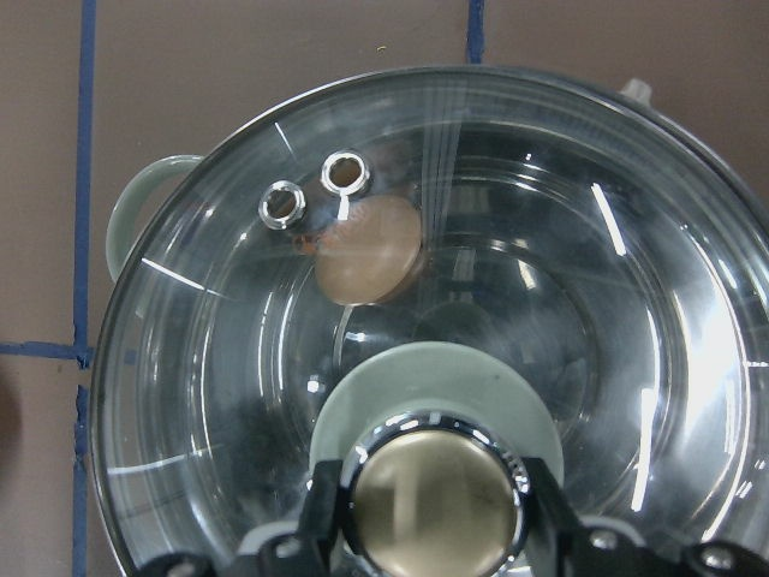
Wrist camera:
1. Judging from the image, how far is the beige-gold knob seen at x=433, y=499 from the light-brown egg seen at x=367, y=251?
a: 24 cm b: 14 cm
b: 14 cm
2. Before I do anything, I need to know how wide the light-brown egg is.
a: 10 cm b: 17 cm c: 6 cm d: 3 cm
c: 6 cm
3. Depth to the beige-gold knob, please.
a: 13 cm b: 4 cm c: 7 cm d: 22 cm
a: 13 cm
